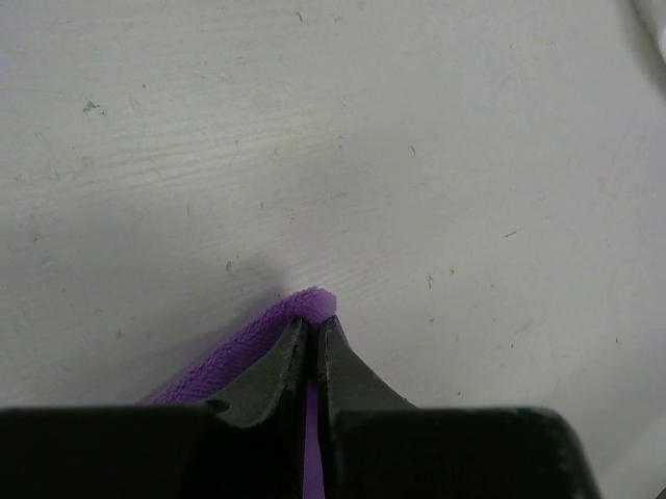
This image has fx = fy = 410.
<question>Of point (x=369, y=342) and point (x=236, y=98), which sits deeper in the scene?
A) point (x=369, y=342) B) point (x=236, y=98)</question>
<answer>A</answer>
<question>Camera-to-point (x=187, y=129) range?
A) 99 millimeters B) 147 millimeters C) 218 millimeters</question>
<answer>B</answer>
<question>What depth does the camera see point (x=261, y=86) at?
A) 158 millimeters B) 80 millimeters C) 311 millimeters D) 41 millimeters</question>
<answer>A</answer>
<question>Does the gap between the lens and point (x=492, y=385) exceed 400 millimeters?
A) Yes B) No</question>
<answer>B</answer>
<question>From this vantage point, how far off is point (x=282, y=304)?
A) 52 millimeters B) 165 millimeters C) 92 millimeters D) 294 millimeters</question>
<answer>B</answer>
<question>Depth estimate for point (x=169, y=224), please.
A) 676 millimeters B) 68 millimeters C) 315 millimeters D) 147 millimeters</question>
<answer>D</answer>
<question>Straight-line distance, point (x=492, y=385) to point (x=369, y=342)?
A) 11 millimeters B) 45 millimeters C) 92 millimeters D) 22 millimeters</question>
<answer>C</answer>
